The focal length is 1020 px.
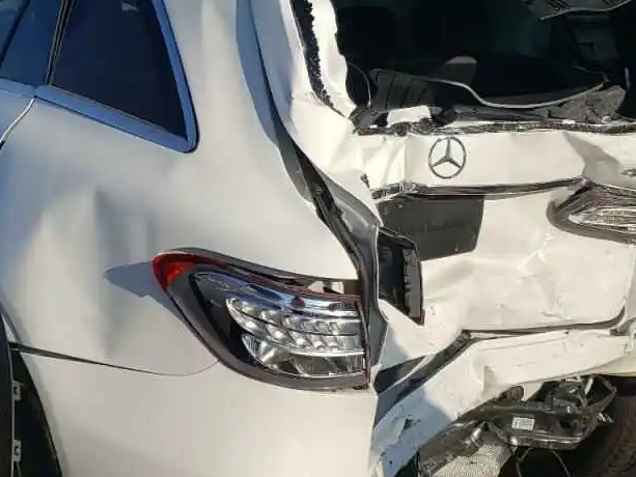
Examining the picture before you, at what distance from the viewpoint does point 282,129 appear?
1.92m

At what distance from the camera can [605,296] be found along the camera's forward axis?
8.31 ft

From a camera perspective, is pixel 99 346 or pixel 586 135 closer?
pixel 99 346

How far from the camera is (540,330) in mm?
2435

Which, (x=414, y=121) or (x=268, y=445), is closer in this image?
(x=268, y=445)

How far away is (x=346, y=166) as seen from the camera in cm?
193

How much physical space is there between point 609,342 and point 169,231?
120cm

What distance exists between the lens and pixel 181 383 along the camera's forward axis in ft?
6.06

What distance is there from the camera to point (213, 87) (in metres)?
2.00

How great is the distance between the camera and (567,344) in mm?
2470

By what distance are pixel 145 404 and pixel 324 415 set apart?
0.33 metres

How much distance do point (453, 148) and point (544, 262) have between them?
1.38 ft

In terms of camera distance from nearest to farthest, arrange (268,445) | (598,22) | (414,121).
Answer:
(268,445) < (414,121) < (598,22)

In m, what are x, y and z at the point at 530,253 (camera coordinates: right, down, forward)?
(0.48, 0.03, 2.40)

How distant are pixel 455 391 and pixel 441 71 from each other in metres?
0.81

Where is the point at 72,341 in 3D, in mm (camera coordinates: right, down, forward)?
(-488, 205, 1987)

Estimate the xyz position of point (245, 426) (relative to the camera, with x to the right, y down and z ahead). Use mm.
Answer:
(-129, 335, 1809)

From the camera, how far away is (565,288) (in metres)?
2.46

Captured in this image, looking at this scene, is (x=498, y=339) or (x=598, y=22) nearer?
(x=498, y=339)

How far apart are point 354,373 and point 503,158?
2.20ft

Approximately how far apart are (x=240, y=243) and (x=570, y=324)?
3.28 feet

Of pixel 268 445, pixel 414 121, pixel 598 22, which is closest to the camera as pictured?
pixel 268 445

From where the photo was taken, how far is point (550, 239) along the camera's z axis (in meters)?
2.43
